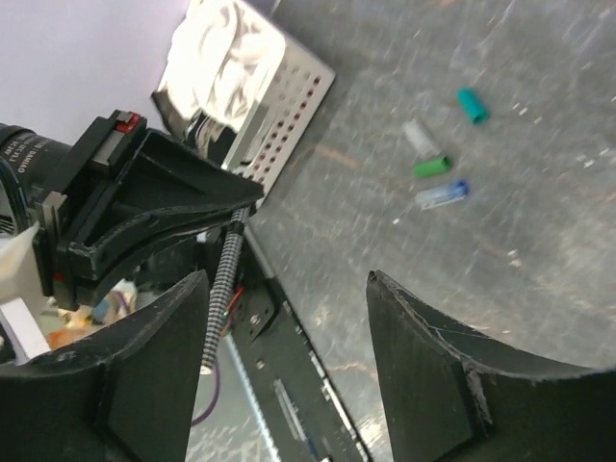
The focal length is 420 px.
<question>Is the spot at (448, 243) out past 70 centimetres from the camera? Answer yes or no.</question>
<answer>no</answer>
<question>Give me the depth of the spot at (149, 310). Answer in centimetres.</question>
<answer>10.4</answer>
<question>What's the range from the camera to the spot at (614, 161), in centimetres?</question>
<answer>26.4</answer>
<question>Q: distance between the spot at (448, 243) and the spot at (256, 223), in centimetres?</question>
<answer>27.6</answer>
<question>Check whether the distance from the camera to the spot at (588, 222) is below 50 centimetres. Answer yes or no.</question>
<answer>yes</answer>
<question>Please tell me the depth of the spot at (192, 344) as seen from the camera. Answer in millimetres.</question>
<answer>119</answer>
